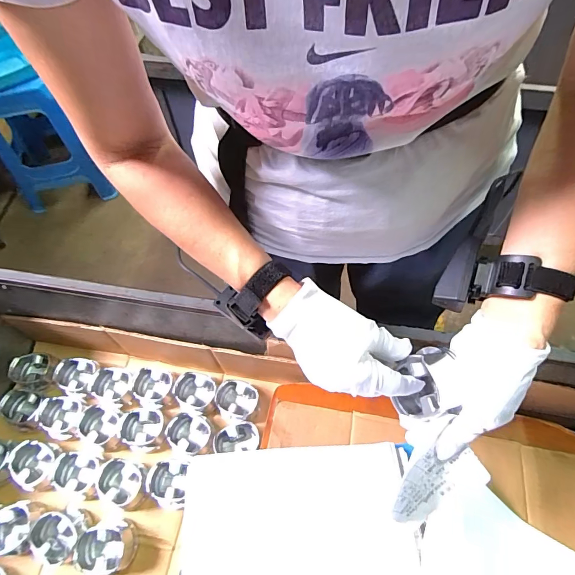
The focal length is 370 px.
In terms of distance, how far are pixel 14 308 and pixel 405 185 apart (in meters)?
0.689

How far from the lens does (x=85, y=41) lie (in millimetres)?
246

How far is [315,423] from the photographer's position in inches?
23.34

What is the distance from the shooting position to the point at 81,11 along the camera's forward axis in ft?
0.767

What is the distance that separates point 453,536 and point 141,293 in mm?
546

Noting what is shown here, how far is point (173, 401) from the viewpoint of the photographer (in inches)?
26.30

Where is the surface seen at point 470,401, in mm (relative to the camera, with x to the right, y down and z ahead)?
(171, 107, 341)

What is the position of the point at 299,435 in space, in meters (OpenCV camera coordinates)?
(0.020, 0.240, 0.583)

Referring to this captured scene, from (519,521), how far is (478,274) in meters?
0.410

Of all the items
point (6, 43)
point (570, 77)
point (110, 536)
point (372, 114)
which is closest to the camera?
point (372, 114)

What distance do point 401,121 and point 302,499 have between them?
0.510 m

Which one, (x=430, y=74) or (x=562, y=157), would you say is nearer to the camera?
(x=430, y=74)

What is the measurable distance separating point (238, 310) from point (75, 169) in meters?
1.471

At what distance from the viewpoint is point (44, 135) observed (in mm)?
1752

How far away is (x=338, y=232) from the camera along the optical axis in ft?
1.205

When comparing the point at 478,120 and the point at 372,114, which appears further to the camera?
the point at 478,120

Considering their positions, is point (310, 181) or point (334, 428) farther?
point (334, 428)

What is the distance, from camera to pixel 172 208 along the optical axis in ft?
1.115

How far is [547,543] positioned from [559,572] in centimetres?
3.3

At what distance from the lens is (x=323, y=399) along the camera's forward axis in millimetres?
617

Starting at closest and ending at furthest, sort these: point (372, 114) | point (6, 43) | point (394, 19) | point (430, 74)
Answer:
point (394, 19) < point (430, 74) < point (372, 114) < point (6, 43)

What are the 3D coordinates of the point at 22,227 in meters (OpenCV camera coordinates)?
(-1.085, -0.241, 1.529)

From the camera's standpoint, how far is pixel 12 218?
153.2 centimetres
